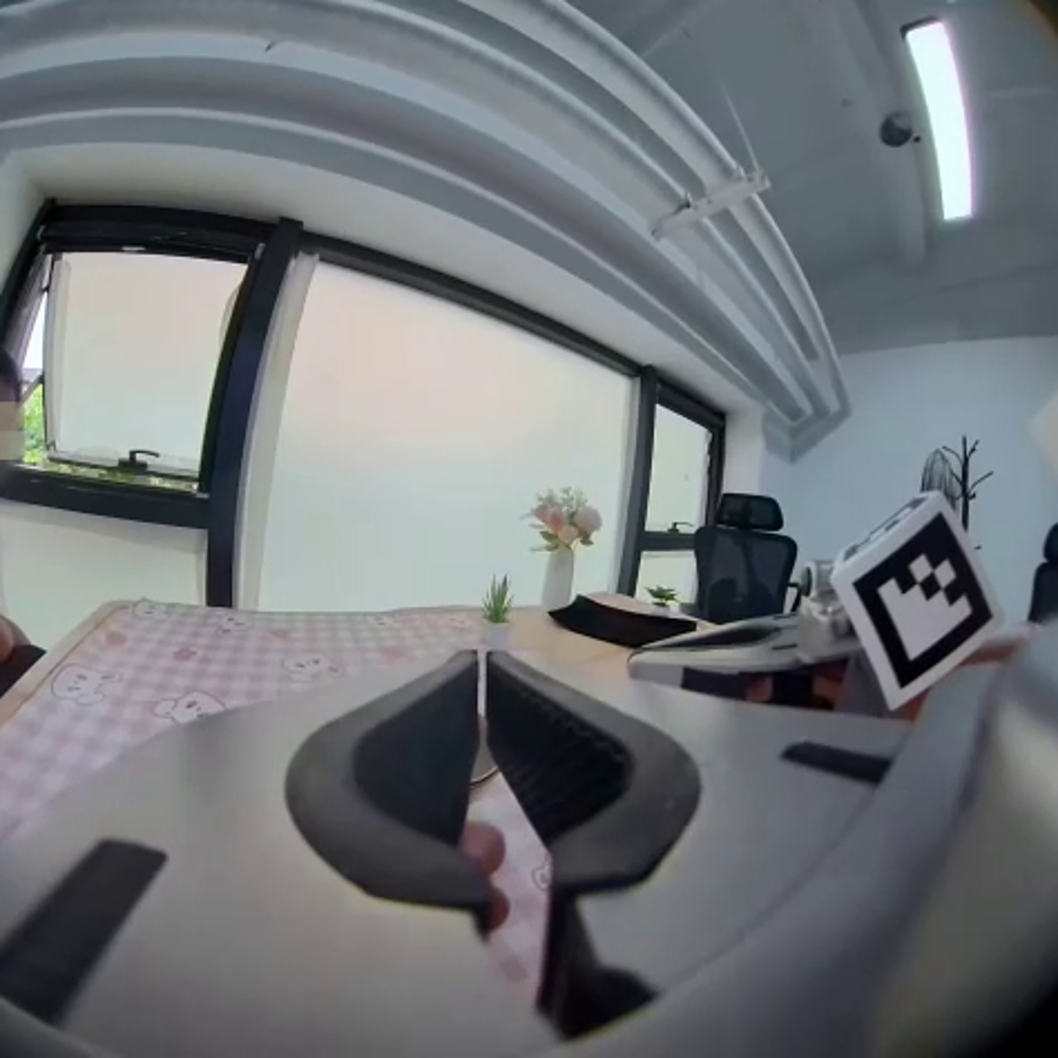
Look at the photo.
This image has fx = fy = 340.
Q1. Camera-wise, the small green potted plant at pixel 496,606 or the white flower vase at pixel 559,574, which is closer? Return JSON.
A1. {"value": "small green potted plant"}

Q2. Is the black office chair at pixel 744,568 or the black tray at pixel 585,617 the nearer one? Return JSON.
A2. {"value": "black tray"}

